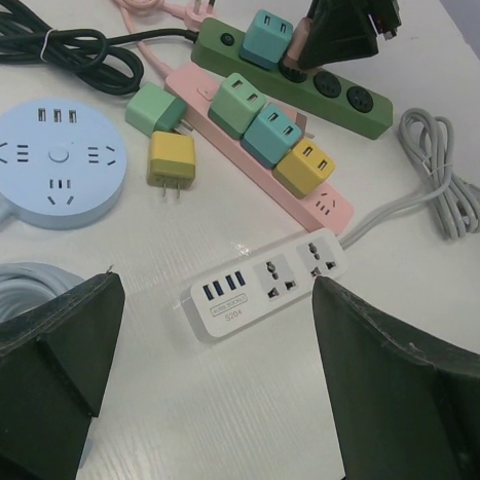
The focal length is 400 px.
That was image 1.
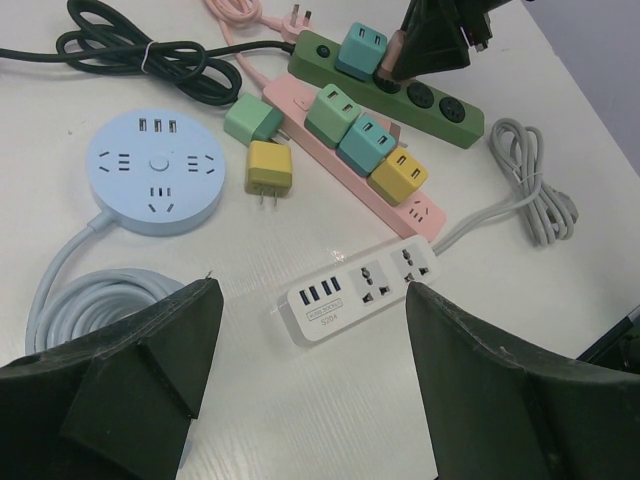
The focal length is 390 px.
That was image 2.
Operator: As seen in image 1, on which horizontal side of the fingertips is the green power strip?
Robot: right
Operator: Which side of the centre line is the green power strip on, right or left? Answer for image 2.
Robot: right
